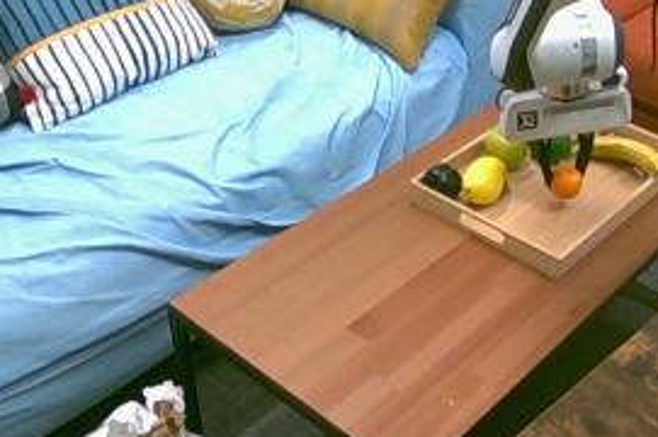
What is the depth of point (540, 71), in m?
1.26
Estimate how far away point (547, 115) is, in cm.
144.3
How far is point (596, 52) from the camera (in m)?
1.27
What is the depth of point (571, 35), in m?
1.27
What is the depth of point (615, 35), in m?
1.27
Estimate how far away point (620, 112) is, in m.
1.45
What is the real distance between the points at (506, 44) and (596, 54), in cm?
11.9
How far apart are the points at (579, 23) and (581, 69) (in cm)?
6.2
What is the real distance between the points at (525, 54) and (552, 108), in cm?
21.8
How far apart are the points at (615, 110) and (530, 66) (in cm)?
25.5
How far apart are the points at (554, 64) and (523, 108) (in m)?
0.17
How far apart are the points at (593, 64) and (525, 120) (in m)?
0.19
